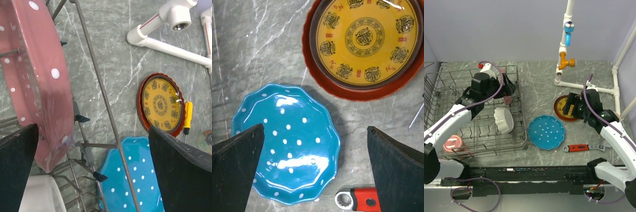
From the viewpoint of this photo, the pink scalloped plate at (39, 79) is 11.3 centimeters away.
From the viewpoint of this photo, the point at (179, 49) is 55.4 centimeters away.
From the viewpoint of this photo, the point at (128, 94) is 45.4 centimeters away.
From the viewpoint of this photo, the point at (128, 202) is 39.3 centimeters away.
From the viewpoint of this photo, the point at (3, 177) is 9.5 centimeters away.
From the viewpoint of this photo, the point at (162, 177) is 11.7 centimeters away.
